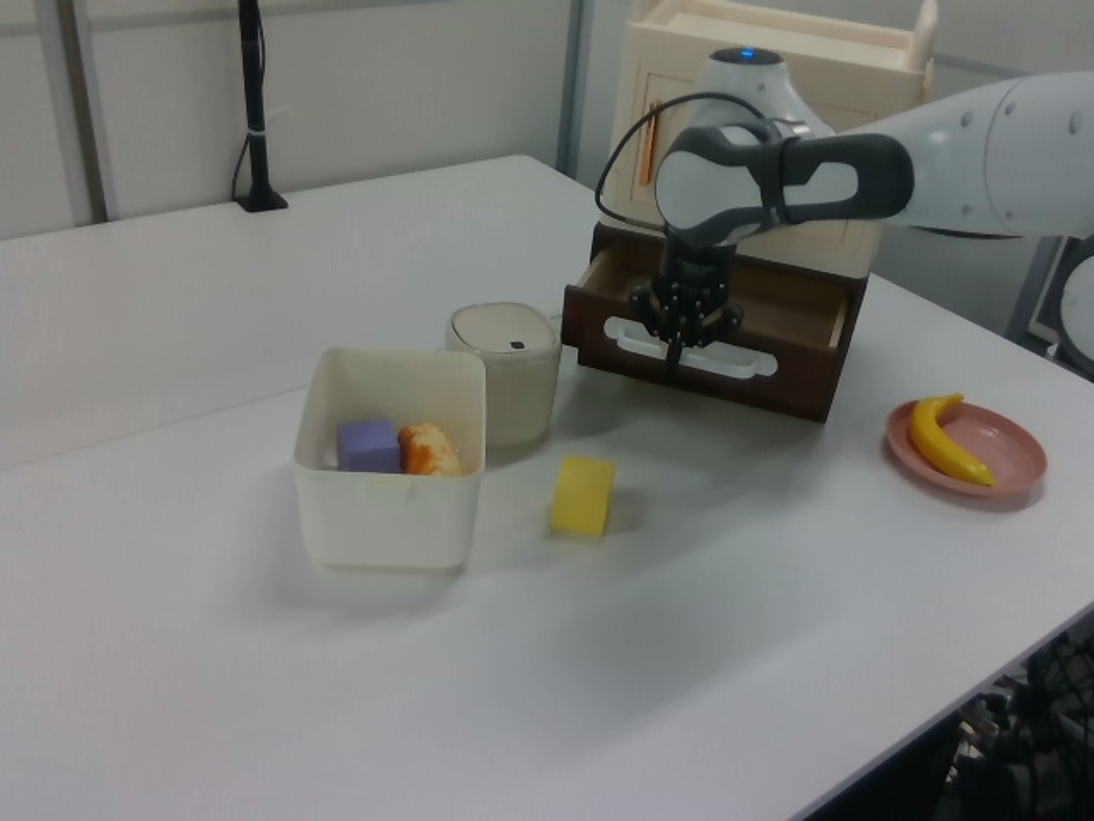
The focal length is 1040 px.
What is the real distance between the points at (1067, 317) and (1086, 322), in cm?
1.9
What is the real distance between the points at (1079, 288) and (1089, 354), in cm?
4.0
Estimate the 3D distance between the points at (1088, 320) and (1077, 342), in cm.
2.1
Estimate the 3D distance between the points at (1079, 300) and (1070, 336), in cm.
2.7
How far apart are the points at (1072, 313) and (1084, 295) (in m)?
0.02
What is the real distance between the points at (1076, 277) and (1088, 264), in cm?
1.1
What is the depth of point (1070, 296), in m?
0.62
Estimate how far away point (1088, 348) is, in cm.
61.2
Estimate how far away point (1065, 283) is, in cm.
63.0
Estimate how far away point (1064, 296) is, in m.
0.63
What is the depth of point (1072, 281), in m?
0.62
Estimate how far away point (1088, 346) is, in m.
0.61
